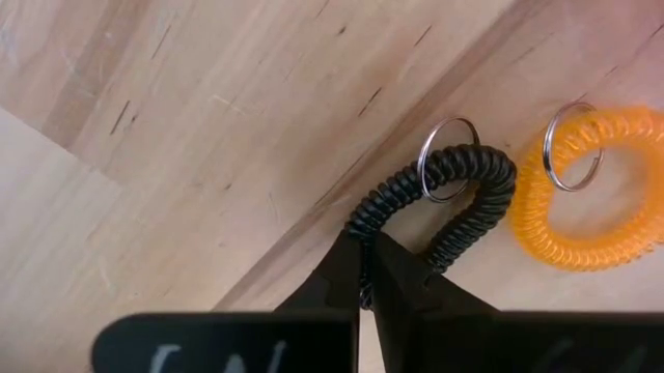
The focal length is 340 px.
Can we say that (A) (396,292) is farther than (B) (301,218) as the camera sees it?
No

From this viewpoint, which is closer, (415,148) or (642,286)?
(415,148)

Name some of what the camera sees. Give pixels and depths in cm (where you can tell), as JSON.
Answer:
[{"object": "metal ring", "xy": [447, 156]}, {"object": "orange keychain", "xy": [591, 192], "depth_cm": 10.2}, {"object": "black spring keychain", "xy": [455, 181], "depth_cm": 10.1}]

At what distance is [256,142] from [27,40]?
2.46 inches

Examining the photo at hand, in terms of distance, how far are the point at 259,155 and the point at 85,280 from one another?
3.14 inches

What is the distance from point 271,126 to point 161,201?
0.043 m

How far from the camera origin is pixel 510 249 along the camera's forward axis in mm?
111

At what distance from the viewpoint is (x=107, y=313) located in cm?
12.2

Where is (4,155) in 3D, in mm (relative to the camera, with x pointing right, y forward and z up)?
(-97, 98, 10)

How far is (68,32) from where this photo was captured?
8.5 cm

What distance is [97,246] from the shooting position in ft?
0.364

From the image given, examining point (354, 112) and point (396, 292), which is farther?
point (354, 112)

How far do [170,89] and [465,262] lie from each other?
0.106 metres

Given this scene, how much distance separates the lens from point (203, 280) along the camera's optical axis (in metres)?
0.117

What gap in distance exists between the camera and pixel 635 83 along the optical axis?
3.54 inches

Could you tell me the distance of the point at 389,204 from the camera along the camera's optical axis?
0.325 ft

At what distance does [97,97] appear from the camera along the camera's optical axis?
0.091m

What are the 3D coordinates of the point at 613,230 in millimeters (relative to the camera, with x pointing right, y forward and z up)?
(90, 107, -13)
